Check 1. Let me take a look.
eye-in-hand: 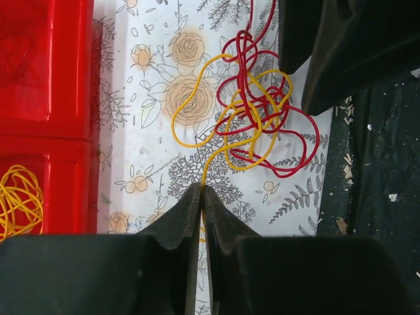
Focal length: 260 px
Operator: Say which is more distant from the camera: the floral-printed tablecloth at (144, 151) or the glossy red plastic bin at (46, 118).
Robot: The floral-printed tablecloth
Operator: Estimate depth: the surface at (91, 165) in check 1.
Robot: 0.219 meters
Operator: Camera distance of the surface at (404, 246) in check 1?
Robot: 0.180 meters
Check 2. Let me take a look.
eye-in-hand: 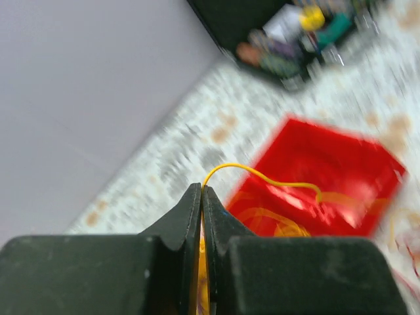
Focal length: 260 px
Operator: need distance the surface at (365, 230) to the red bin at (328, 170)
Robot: 0.118 meters
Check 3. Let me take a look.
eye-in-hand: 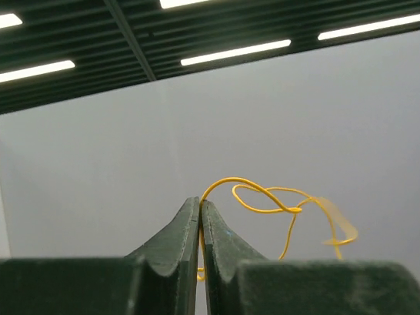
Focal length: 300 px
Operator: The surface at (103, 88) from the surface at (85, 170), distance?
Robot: 2.732 meters
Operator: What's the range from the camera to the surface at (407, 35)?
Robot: 0.644 meters
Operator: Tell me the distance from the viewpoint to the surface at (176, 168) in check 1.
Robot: 0.206 meters
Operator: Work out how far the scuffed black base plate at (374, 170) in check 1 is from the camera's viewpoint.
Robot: 0.184 meters
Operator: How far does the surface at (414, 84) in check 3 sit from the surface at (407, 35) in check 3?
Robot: 0.103 meters
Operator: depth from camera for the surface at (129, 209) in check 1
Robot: 0.213 meters
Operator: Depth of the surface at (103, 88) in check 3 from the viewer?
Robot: 3.143 meters
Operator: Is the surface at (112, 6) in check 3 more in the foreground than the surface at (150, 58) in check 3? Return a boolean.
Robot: True
